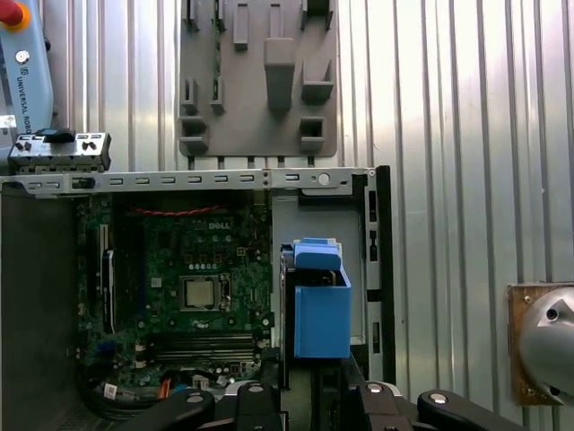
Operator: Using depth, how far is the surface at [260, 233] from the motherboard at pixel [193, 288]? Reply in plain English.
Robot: It comes to 10.9 cm.
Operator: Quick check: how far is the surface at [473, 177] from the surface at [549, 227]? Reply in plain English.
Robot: Looks like 12.2 cm.
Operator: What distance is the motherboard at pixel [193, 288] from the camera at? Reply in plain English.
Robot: 44.3 cm.
